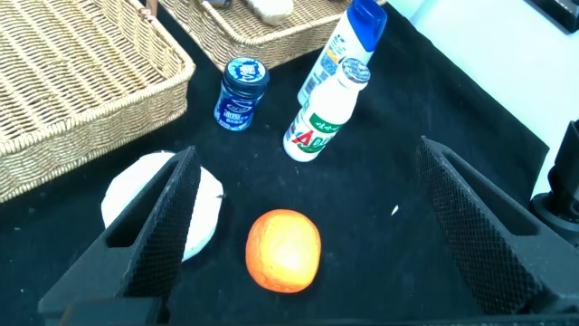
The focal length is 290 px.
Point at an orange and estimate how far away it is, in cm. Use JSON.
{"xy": [285, 251], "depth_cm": 24.9}
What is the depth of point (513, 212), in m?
0.090
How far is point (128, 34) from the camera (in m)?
0.359
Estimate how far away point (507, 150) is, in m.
0.585
